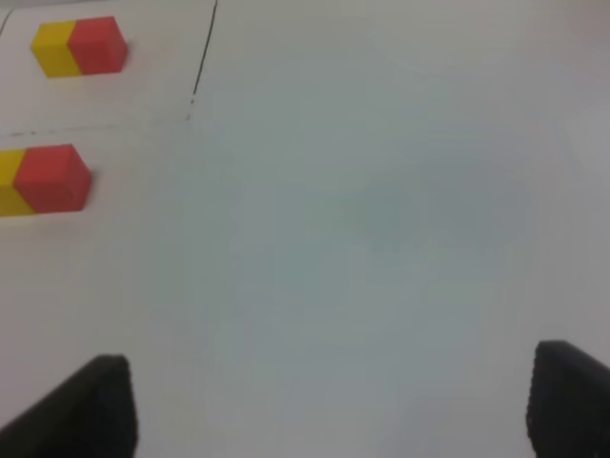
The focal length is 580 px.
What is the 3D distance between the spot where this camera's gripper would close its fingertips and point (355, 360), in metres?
0.251

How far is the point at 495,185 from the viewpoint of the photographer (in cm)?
44.3

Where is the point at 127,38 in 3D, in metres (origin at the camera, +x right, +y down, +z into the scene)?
(-0.189, -0.201, 0.616)

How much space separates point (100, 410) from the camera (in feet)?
0.326

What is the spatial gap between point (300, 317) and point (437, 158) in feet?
0.579

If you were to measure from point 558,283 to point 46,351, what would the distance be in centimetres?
34.1

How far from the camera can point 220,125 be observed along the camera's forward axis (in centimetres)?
51.7

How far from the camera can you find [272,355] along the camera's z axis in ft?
1.222

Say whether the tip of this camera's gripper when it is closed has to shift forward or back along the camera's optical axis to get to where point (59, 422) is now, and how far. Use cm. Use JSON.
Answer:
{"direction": "back", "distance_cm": 2.8}

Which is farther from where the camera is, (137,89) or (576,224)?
(137,89)

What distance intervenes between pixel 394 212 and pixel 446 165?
6.4cm

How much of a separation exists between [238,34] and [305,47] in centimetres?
7.5

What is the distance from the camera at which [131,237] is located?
445 mm

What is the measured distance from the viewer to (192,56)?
0.585 meters

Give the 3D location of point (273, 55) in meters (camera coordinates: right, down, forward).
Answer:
(-0.033, -0.171, 0.574)

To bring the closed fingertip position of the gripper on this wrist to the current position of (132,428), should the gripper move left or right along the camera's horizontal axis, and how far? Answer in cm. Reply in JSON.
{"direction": "left", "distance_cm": 3.7}

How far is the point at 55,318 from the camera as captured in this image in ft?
1.332

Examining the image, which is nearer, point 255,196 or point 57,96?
point 255,196

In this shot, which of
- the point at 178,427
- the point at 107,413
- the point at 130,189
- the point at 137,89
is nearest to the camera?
the point at 107,413

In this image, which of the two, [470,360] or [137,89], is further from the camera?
[137,89]

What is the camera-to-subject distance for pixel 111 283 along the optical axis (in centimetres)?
42.0

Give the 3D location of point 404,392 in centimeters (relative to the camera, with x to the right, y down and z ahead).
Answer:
(5.8, 9.7, 34.9)

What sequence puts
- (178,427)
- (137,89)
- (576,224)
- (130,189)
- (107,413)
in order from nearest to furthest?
(107,413) → (178,427) → (576,224) → (130,189) → (137,89)

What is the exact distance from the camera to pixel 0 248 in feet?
1.477

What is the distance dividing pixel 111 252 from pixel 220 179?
0.335 ft

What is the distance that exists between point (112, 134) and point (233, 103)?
110 mm

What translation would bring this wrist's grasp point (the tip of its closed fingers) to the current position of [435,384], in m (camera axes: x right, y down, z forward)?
(0.074, 0.063, 0.230)
